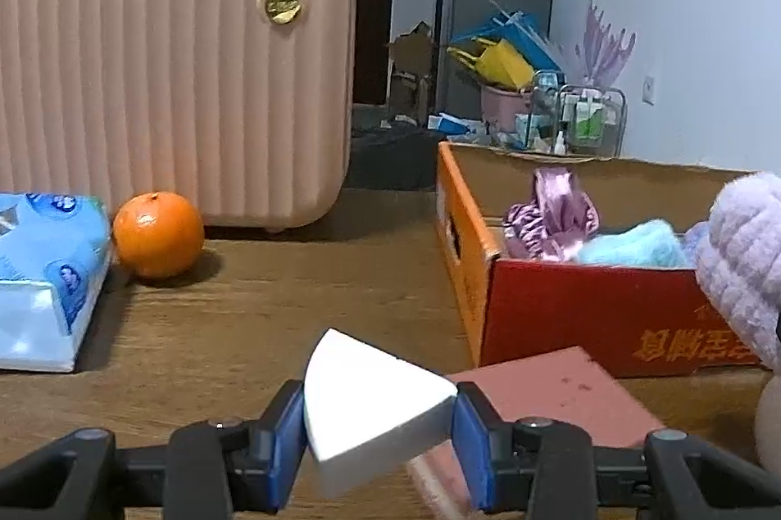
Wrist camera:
Asked which side of the tissue pack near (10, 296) the pink satin scrunchie is on, which answer would be a lie, left or right?
a: left
b: right
a
Compared with the white wedge-shaped sponge, does the tissue pack have more room between it and the photo's top edge?
a: yes
b: no
b
In a copy of this image mirrored top-to-bottom, is the pink satin scrunchie to the left or right of the tissue pack?
a: left
b: right
b
With a gradient filter shading the lower part of the frame, which of the white wedge-shaped sponge or the pink satin scrunchie receives heavier shading?
a: the white wedge-shaped sponge
b: the pink satin scrunchie
a
With view-space z negative in front of the camera, would the tissue pack or the white wedge-shaped sponge have a z of smaller magnitude? Select the tissue pack or the white wedge-shaped sponge.
a: the white wedge-shaped sponge
b: the tissue pack
a
